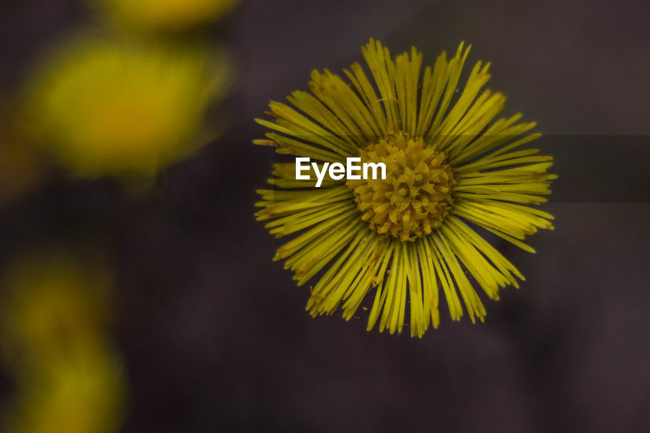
The yellow flower at (x=412, y=193): how wide? Use a full sentence.
To fit around the yellow flower at (x=412, y=193), the fingers should spread 2.6 centimetres.
How far into the scene is the blurred yellow flower at (x=124, y=102), counting from the camera? Use a full sentence.
Looking through the camera, the blurred yellow flower at (x=124, y=102) is about 9.2 centimetres away.
What's the z-distance of the yellow flower at (x=412, y=193) from the camera? Answer in a sentence.
The distance from the camera to the yellow flower at (x=412, y=193) comes out to 7.0 centimetres.
What is the Euclidean distance between the flower center at (x=404, y=188) and the yellow flower at (x=412, y=193)? Use a full sentence.
As the crow flies, the flower center at (x=404, y=188) to the yellow flower at (x=412, y=193) is 0.1 centimetres.
